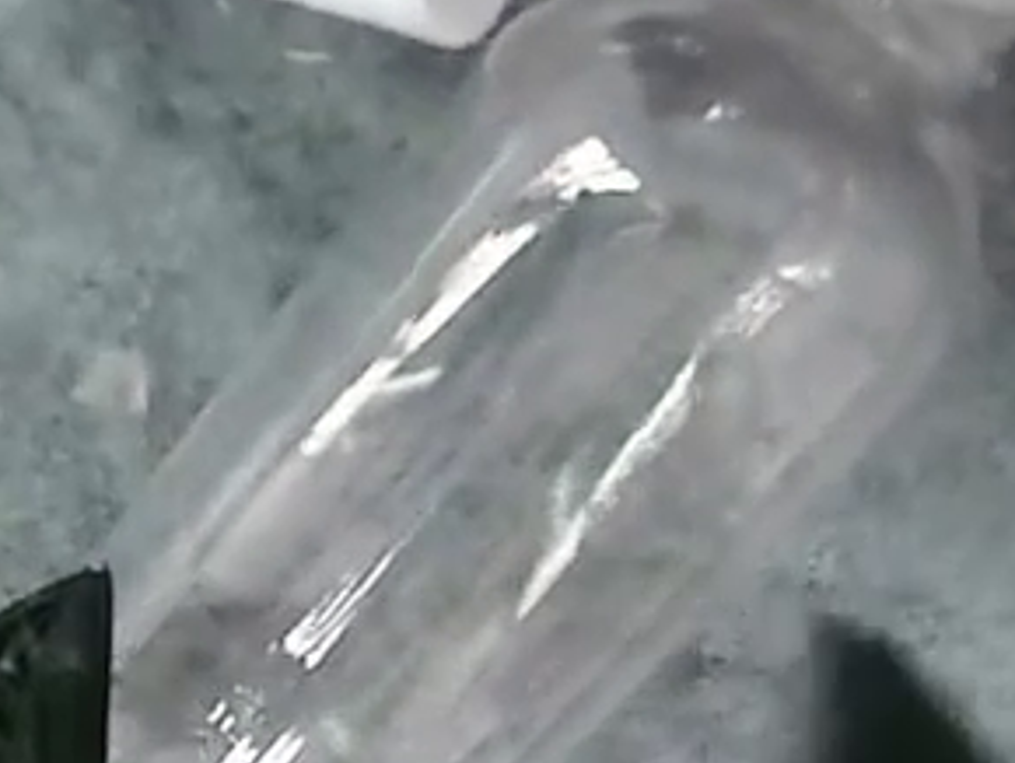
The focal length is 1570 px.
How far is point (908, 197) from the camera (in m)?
0.141
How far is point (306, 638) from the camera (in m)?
0.160
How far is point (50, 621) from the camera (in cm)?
12.5
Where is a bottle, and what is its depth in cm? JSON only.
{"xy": [565, 390], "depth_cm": 15.0}
